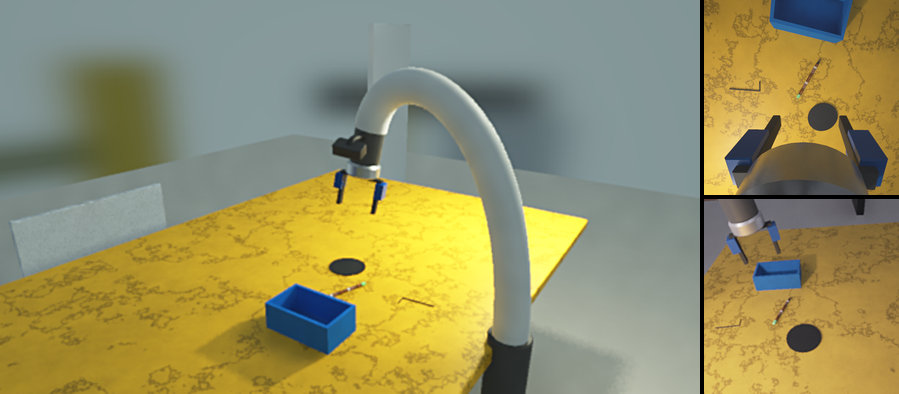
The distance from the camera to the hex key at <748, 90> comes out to 36.5 cm.
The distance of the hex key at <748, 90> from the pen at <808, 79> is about 17.1 cm.
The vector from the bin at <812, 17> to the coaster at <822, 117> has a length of 28.8 cm.
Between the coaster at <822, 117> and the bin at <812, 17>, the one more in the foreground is the bin.
